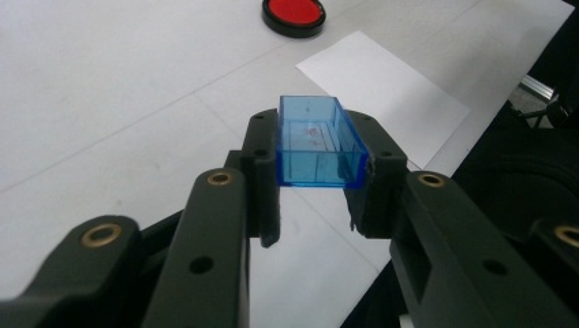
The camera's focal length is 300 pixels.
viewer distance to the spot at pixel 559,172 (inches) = 9.6
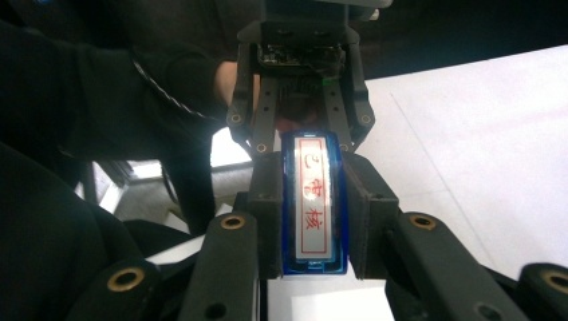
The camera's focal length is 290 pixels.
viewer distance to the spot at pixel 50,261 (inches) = 8.8
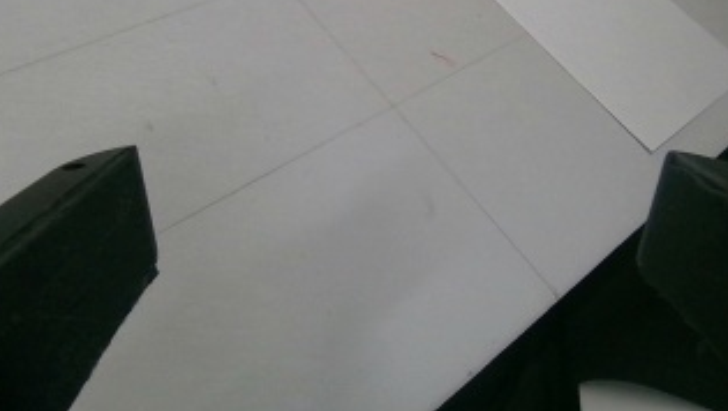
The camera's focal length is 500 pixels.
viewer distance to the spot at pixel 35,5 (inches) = 8.4
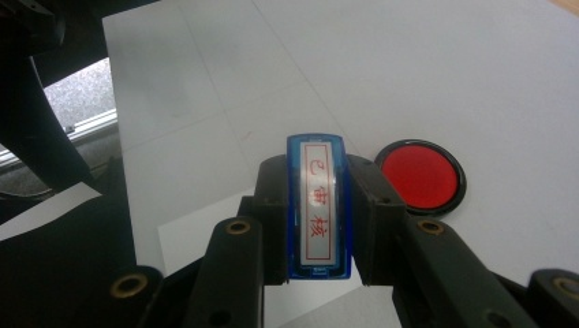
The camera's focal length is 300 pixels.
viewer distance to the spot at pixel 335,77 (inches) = 12.3
